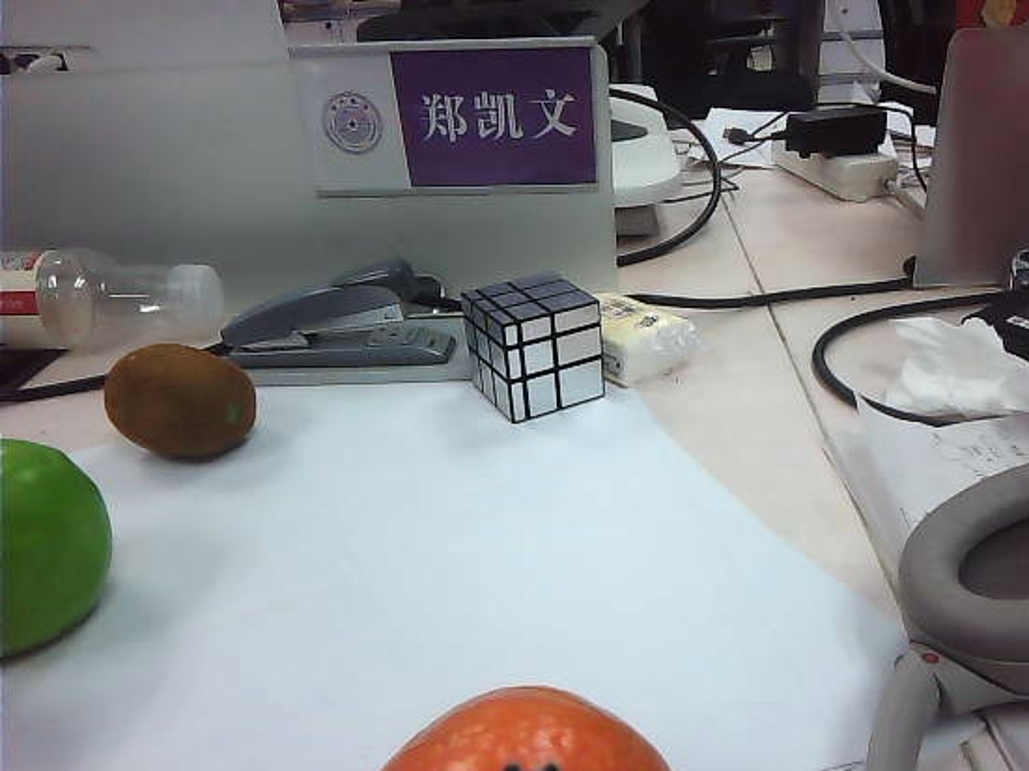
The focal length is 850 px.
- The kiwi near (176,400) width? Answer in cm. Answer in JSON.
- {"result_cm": 7.1}
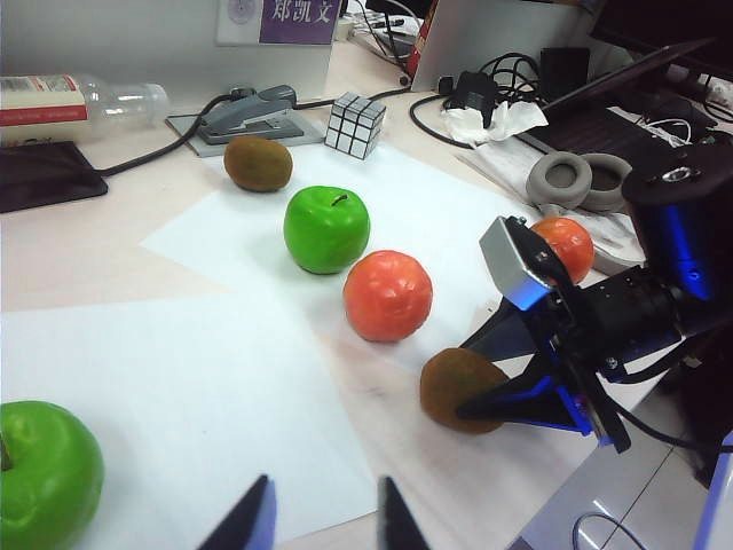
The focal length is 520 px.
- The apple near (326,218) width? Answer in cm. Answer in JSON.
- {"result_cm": 7.6}
